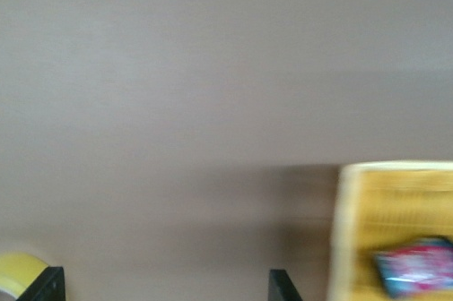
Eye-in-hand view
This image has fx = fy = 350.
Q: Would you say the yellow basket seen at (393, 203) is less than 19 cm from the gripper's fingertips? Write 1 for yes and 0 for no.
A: 0
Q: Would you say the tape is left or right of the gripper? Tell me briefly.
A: Should be left.
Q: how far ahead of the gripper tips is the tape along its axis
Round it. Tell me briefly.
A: Close to 19 cm.
